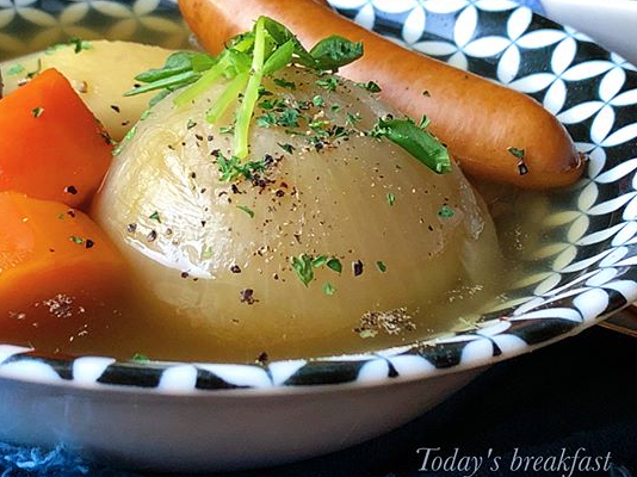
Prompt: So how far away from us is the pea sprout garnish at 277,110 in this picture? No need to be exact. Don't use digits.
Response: Fourteen inches.

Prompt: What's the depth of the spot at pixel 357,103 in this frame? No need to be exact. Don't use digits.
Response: Fifteen inches.

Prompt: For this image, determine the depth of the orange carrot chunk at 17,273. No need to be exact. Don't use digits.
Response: Thirteen inches.

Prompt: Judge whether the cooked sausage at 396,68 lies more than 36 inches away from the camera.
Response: No.

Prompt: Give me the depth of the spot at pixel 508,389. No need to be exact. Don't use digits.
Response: Fourteen inches.

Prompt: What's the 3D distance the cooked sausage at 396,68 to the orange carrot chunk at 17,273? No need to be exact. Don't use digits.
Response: Four inches.

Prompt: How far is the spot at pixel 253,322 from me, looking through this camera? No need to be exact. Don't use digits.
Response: Fourteen inches.

